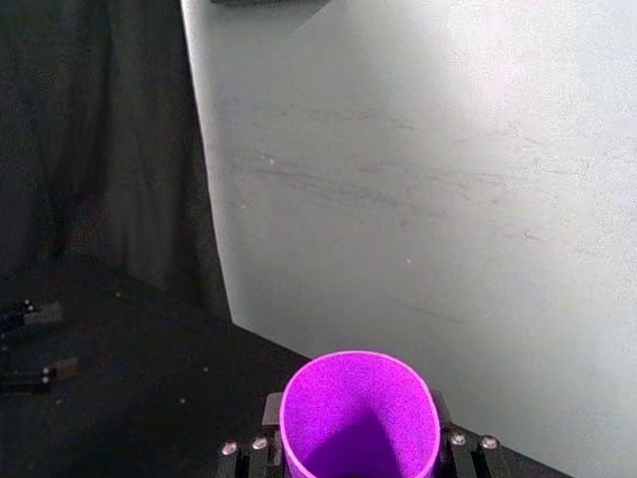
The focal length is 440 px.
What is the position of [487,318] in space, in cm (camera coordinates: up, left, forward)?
(-13.4, -28.2, 73.4)

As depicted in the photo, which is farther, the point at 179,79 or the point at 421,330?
the point at 179,79

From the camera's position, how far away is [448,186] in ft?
2.325

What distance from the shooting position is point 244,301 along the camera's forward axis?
1097 millimetres

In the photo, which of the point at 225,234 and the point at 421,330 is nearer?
the point at 421,330

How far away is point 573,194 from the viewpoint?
607 mm

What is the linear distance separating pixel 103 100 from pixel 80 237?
0.282 m

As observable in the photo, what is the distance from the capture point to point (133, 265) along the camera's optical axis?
0.981m

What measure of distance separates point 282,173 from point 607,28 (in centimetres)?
57.5

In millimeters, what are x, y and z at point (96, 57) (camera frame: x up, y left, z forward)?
(340, 418, 834)

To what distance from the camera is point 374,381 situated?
0.518 feet

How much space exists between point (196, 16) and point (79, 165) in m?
0.386

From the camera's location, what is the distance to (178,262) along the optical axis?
99.6cm

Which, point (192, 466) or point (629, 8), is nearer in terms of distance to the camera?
point (192, 466)

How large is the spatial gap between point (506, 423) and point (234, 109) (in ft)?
2.625

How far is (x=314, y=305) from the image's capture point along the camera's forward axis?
3.143 ft

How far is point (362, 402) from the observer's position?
161mm

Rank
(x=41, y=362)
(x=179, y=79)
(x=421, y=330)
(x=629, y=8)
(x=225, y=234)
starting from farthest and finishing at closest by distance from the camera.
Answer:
(x=225, y=234), (x=179, y=79), (x=421, y=330), (x=41, y=362), (x=629, y=8)

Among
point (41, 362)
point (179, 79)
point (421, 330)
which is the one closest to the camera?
point (41, 362)

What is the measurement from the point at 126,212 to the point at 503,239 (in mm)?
750

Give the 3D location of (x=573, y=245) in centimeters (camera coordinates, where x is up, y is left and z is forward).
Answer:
(-1.0, -36.5, 62.5)

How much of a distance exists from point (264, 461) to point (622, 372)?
2.293 ft

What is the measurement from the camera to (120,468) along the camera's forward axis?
1.416 feet
